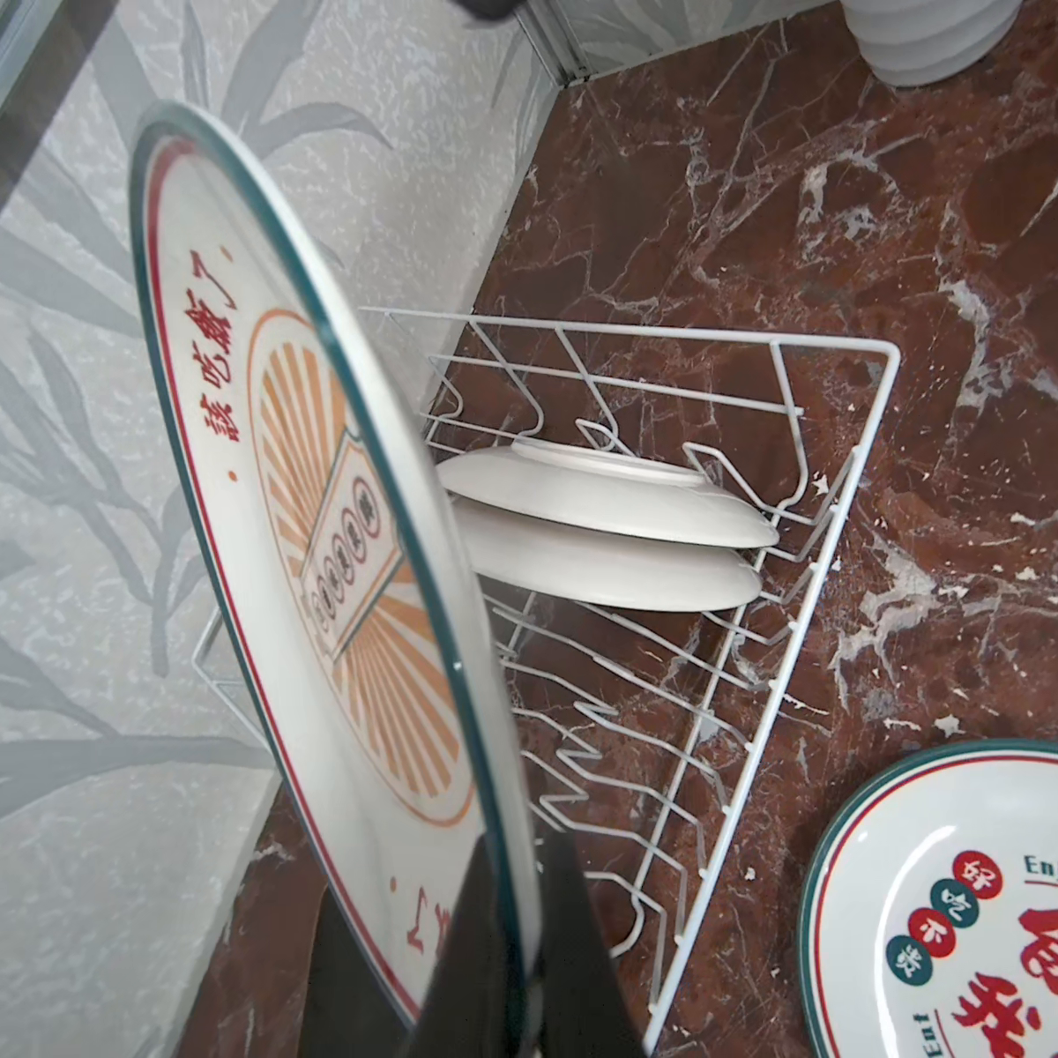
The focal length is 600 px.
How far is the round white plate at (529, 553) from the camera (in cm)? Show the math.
Actual size ≈ 2.9 cm
Edge pixels: (595, 603), (609, 533)
Apparent size = √((609 − 595)² + (603 − 533)²) = 71 px
Depth = focal length × actual size ÷ apparent size = 600 × 2.9 ÷ 71 = 24.5 cm
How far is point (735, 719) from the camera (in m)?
0.361
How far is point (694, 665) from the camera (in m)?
0.386
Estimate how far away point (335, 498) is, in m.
0.142
